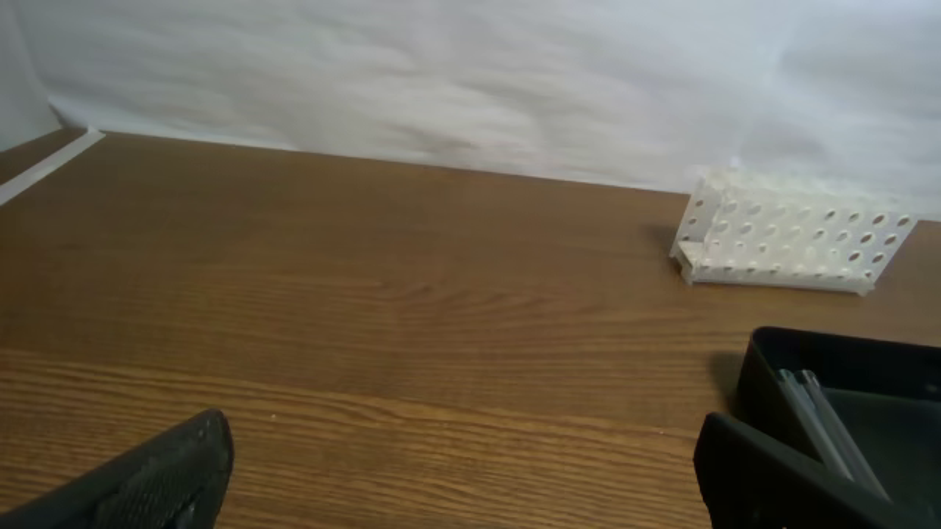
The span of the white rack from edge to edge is 100 mm.
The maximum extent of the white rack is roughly 196 mm.
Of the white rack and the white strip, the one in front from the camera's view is the white rack.
